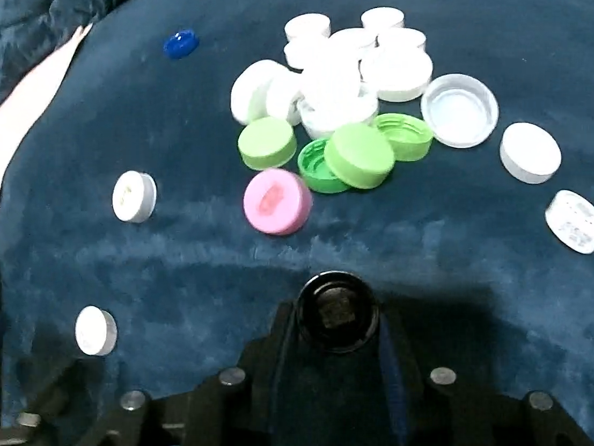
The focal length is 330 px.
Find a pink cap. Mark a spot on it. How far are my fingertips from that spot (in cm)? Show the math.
Where the fingertips would meet: at (335, 327), depth ≈ 12.9 cm
Pink cap: at (276, 202), depth ≈ 14.2 cm
Ahead = object depth - fingertip depth = 14.2 - 12.9 = 1.3 cm
Right of the fingertips ≈ -2.5 cm
Down from the fingertips ≈ -5.1 cm
Total distance = √(ahead² + right² + down²) = √(1.3² + (-2.5)² + (-5.1)²) = 5.8 cm
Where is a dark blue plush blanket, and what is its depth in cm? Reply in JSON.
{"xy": [443, 248], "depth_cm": 13.5}
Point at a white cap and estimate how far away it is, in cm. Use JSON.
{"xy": [529, 153], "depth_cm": 13.6}
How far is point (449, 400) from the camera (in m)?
0.07
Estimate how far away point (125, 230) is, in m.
0.17
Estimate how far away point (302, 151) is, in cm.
14.7
